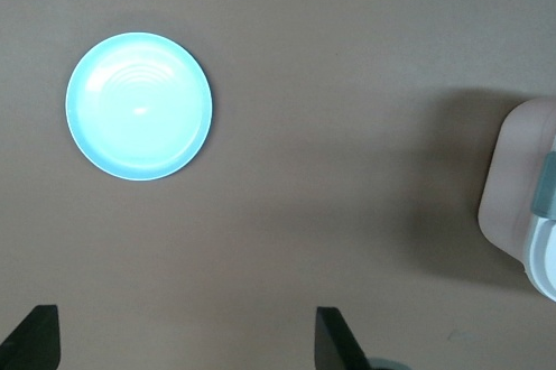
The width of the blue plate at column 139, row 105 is 7.3 inches.
